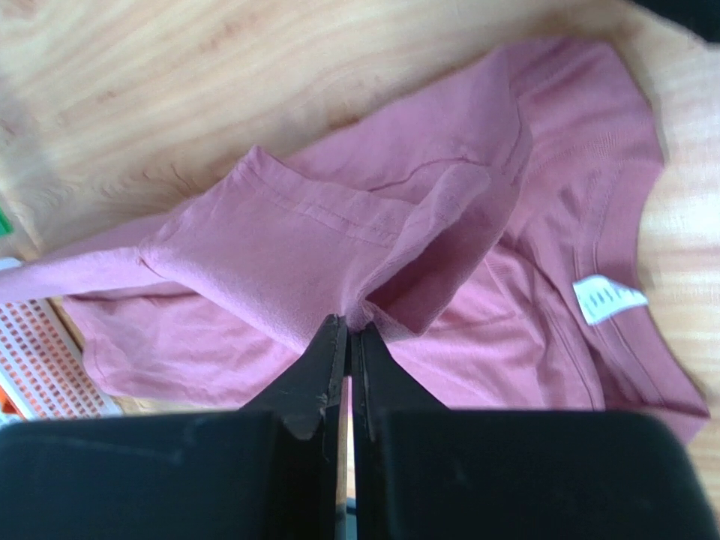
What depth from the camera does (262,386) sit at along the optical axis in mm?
475

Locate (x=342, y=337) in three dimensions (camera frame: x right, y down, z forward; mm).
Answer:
(-4, 17, 120)

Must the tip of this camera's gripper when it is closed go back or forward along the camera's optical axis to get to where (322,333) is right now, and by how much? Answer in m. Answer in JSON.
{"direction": "back", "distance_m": 0.024}

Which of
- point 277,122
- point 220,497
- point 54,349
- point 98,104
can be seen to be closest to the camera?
point 220,497

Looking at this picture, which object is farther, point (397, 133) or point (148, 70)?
point (148, 70)

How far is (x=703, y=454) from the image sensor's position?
0.291m

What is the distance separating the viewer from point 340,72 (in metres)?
0.284

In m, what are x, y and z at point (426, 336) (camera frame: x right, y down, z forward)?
(0.045, 0.045, 0.327)

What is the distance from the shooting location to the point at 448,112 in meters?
0.252

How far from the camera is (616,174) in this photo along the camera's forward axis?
0.235 metres

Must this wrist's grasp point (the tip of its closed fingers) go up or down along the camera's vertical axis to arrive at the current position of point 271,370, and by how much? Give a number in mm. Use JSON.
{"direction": "down", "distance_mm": 79}

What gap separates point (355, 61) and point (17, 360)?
1.857ft

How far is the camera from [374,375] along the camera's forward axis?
95 millimetres

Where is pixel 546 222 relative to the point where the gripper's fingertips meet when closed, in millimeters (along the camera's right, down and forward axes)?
(104, -43, 114)

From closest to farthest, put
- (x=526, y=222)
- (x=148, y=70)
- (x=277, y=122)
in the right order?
(x=526, y=222), (x=277, y=122), (x=148, y=70)

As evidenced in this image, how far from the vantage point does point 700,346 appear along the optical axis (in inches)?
10.30

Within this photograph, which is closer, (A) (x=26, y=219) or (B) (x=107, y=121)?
(B) (x=107, y=121)

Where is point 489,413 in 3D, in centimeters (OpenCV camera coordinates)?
(0.9, 1.0, 3.4)

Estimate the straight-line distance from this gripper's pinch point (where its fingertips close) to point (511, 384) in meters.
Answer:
0.196

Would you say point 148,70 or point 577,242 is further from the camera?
point 148,70

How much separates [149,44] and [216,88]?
2.51 inches

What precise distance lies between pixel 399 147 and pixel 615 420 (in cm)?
25.4

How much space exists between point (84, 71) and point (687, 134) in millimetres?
423

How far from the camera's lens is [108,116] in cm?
40.1

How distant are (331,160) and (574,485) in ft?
0.934

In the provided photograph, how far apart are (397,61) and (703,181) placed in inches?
6.38

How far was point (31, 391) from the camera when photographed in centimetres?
59.1
